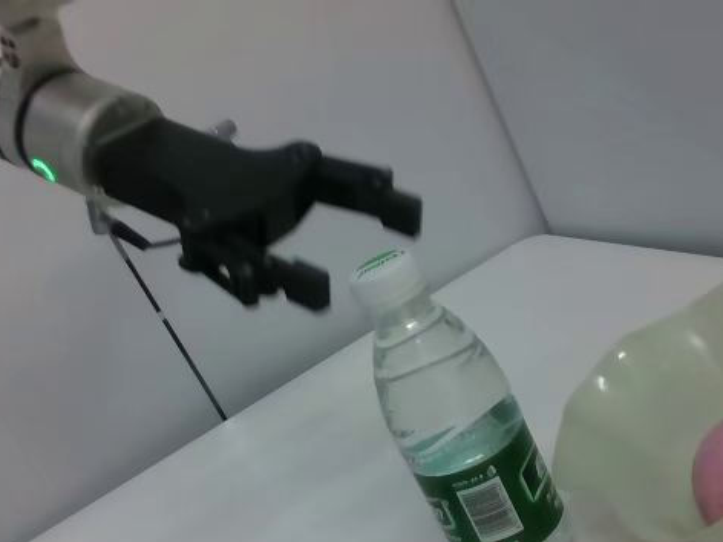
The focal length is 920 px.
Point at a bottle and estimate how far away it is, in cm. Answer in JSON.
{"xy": [475, 461], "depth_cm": 41.6}
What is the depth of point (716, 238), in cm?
69.6
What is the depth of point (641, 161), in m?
0.725
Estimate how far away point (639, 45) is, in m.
0.651
